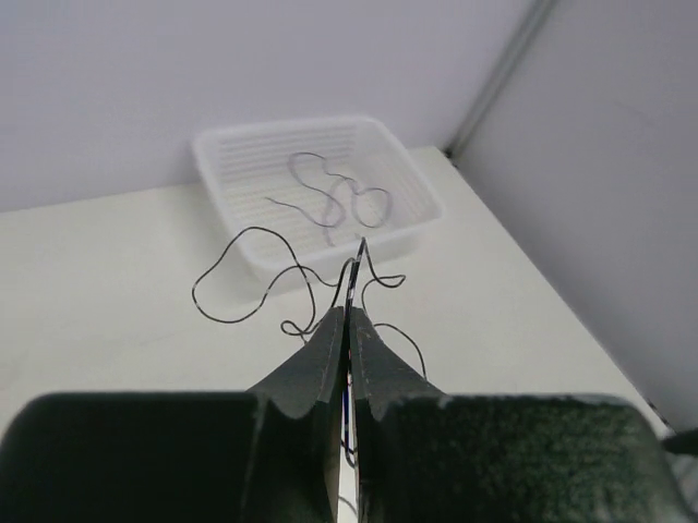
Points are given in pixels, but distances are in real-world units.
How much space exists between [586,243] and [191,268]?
713 mm

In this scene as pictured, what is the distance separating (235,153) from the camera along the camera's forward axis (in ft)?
2.25

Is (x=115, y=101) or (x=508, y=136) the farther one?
(x=508, y=136)

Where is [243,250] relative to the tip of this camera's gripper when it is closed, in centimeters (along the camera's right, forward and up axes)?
(-13.5, 39.3, 4.0)

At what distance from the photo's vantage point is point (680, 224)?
68.3cm

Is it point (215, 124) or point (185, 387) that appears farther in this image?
point (215, 124)

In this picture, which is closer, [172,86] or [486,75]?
[172,86]

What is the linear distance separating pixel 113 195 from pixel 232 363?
1.089ft

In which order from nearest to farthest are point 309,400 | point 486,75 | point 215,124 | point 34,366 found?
point 309,400, point 34,366, point 215,124, point 486,75

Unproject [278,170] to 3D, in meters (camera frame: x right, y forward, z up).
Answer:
(-0.128, 0.752, 0.172)

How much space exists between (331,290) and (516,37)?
608 mm

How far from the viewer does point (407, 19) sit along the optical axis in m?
0.66

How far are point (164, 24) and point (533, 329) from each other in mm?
711

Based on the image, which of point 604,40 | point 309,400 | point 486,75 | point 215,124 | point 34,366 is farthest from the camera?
point 486,75

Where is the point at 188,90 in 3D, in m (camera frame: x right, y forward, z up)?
(-0.224, 0.581, 0.243)

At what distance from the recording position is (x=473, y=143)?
3.221 ft

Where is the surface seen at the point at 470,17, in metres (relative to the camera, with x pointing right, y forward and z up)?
(0.203, 0.723, 0.427)

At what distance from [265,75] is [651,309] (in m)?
0.76

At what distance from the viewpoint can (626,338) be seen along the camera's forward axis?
0.80 metres

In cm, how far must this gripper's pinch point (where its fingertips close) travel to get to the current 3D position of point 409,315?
54.6

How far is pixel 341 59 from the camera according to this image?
66.5 centimetres

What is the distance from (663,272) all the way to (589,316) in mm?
169

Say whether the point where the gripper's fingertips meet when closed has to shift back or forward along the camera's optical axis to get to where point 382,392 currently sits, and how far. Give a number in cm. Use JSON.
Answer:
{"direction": "back", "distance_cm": 7.2}

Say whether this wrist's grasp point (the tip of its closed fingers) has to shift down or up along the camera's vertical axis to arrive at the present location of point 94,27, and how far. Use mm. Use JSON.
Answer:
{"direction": "up", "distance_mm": 282}

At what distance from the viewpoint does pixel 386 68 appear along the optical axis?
2.377 feet

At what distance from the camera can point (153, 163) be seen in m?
0.65

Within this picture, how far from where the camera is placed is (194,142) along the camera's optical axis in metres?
0.63
